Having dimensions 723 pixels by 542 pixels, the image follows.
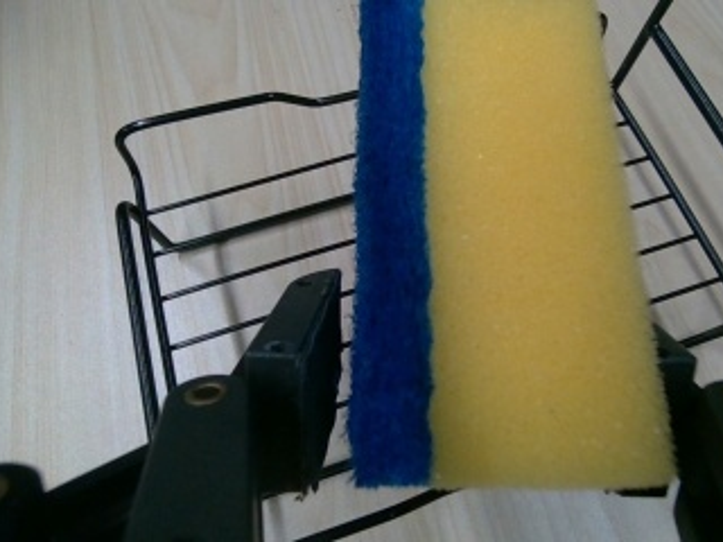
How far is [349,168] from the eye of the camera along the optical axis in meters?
0.231

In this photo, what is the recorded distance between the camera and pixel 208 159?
0.781 feet

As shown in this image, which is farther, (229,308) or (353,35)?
(353,35)

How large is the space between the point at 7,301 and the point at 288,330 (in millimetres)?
195

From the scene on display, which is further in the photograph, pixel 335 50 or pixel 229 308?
pixel 335 50

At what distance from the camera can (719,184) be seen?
21.9cm

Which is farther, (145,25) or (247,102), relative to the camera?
(145,25)

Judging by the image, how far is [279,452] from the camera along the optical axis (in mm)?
76

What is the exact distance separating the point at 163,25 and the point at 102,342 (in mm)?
174

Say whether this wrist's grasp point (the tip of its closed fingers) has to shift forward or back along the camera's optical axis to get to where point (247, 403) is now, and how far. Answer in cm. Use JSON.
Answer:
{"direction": "back", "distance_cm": 4.4}

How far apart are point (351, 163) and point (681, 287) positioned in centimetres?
15.7

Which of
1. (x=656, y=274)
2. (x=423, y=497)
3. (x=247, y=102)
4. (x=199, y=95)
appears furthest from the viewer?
(x=199, y=95)

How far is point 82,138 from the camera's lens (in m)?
0.247

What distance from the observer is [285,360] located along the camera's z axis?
0.072 meters

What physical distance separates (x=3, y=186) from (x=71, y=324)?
0.082 m

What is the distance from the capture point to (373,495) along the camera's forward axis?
18.1 cm

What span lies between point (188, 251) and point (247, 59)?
0.110 metres

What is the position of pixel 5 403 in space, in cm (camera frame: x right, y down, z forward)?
(-13.9, 5.2, 20.2)

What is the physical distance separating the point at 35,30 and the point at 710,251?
347 mm

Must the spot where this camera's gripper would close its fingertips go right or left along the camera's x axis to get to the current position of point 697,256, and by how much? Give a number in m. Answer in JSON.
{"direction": "right", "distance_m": 0.132}

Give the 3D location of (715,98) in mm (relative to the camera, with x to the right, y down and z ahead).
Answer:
(182, -89, 238)

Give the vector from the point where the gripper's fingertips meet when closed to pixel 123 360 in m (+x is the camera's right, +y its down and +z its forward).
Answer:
(-0.113, 0.030, 0.094)

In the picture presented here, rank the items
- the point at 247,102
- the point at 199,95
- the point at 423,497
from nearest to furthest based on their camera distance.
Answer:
the point at 423,497, the point at 247,102, the point at 199,95

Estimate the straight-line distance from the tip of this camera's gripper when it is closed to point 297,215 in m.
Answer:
0.125

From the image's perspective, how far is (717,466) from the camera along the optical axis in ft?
0.191

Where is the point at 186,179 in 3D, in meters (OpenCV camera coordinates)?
(-0.081, -0.043, 0.235)

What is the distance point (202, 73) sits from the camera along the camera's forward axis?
0.258 meters
